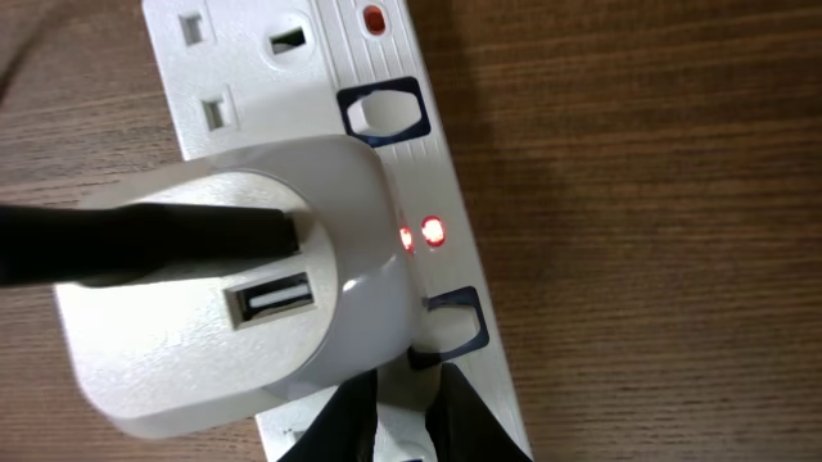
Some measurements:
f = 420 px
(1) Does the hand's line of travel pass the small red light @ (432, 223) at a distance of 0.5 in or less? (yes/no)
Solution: No
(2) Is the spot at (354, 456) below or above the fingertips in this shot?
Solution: In the shot, the spot at (354, 456) is below the fingertips.
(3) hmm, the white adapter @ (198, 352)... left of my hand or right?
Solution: Left, that's it.
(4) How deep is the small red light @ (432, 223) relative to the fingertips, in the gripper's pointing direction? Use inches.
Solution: Roughly 0.8 in.
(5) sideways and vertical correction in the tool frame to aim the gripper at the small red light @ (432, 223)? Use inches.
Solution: Move the gripper 0.2 in to the right and 1.2 in up.
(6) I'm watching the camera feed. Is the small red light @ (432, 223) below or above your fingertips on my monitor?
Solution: In the frame, the small red light @ (432, 223) is above the fingertips.
